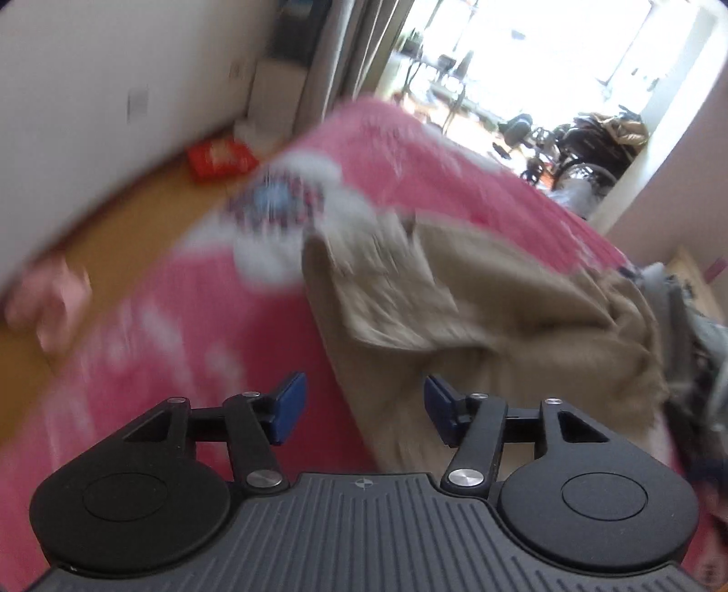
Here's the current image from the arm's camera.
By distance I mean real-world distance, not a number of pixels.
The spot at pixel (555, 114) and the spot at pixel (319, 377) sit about 279.6 centimetres from each other.
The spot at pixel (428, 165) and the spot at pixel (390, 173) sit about 10.5 centimetres from each other.
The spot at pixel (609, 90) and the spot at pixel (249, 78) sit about 271.0 centimetres from each other.
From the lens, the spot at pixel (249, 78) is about 112.4 centimetres away.
